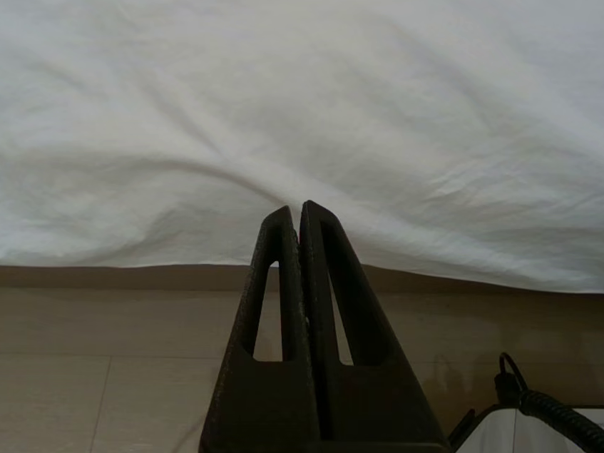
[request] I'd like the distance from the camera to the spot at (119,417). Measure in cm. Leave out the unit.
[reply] 71.0
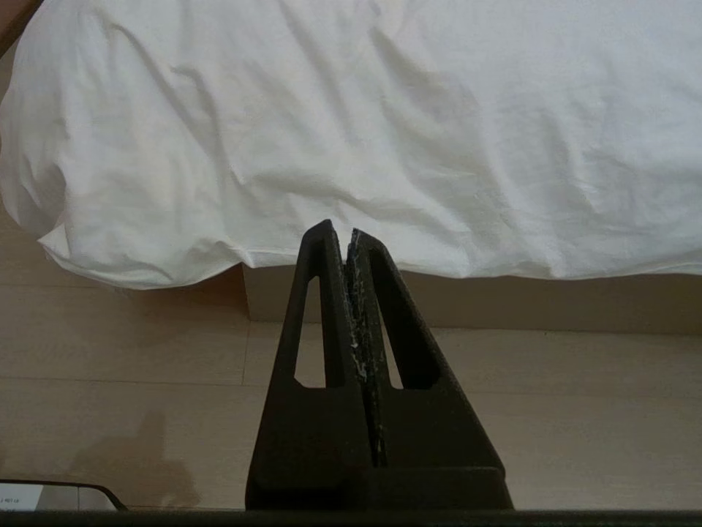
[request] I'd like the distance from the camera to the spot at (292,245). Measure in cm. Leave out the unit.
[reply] 45.5
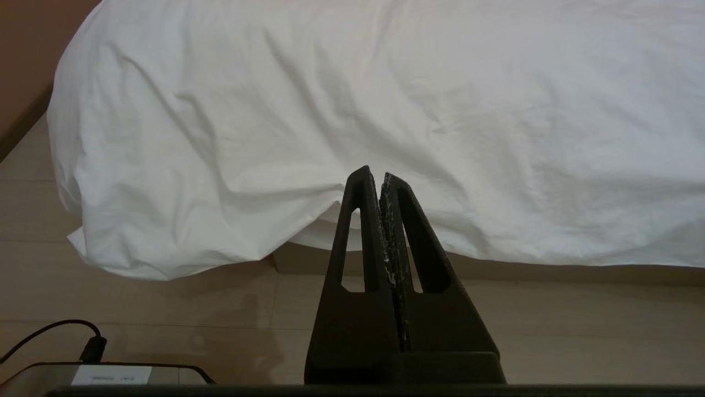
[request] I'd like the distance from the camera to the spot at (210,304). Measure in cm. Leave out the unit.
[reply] 78.3
